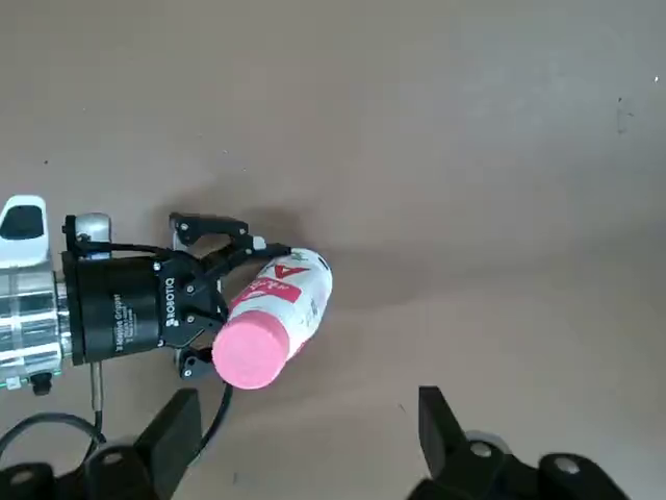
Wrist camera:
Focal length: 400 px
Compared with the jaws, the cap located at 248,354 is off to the left.
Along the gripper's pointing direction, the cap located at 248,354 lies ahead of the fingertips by 4.9 cm.
